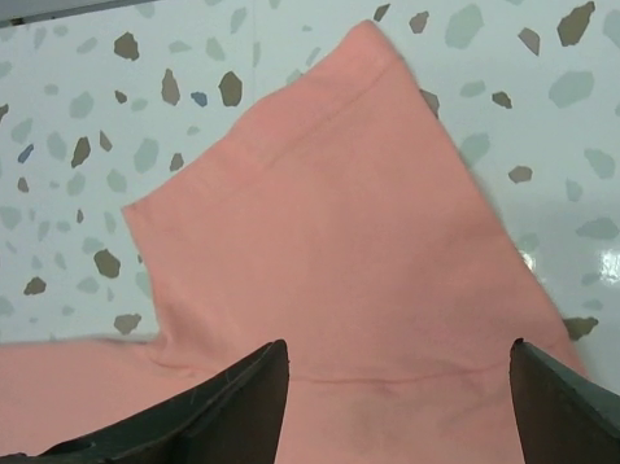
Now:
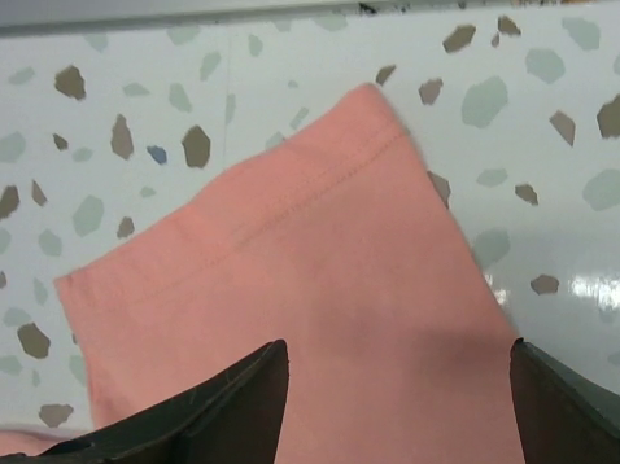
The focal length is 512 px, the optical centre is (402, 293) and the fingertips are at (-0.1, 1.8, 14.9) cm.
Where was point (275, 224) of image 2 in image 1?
[297, 145]
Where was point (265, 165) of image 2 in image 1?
[286, 97]
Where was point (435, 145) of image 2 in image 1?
[424, 67]
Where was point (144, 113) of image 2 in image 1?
[187, 65]
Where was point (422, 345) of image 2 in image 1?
[423, 234]
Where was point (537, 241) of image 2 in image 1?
[513, 140]
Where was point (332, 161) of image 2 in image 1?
[341, 88]
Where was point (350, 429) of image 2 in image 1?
[365, 309]
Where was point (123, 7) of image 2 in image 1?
out of view
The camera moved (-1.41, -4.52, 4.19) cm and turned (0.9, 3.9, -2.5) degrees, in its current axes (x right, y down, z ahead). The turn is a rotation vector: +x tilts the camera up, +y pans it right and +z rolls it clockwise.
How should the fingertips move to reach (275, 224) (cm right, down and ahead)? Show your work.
In image 1: (297, 145)
Lens distortion: small
Corrected for the turn = (297, 145) rotated by (-0.9, -3.9, 2.5) degrees = (267, 146)
Shift in y = 146 − 224 = -78 px
Pixels from centre = 146 − 293 = -147 px
Depth = (focal length × move down − pixels from centre × move ahead) / shift = (512 × (-4.52) − (-147) × 4.19) / (-78) = (-2314.24 − (-615.93)) / (-78) = -1698.31 / (-78) = 21.8 cm
Right of the camera = (x − centre x) × depth / focal length = (275 − 402) × 21.8 / 512 = -5.4 cm
Down from the camera = (y − centre y) × depth / focal length = (224 − 293) × 21.8 / 512 = -2.9 cm
Offset = (right, down, depth) − fingertips = (-5.4, -2.9, 21.8) − (-0.1, 1.8, 14.9) = (-5.3, -4.7, 6.9) cm
Is that point where the fingertips would close? no
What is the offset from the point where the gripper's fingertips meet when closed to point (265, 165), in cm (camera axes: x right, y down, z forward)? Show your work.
In image 1: (286, 97)
Lens distortion: small
Corrected for the turn = (286, 97) rotated by (-0.9, -3.9, 2.5) degrees = (258, 97)
Shift in y = 97 − 165 = -68 px
Pixels from centre = 97 − 293 = -196 px
Depth = (focal length × move down − pixels from centre × move ahead) / shift = (512 × (-4.52) − (-196) × 4.19) / (-68) = (-2314.24 − (-821.24)) / (-68) = -1493 / (-68) = 22.0 cm
Right of the camera = (x − centre x) × depth / focal length = (265 − 402) × 22.0 / 512 = -5.9 cm
Down from the camera = (y − centre y) × depth / focal length = (165 − 293) × 22.0 / 512 = -5.5 cm
Offset = (right, down, depth) − fingertips = (-5.9, -5.5, 22.0) − (-0.1, 1.8, 14.9) = (-5.8, -7.3, 7.1) cm
Is that point where the fingertips would close? no
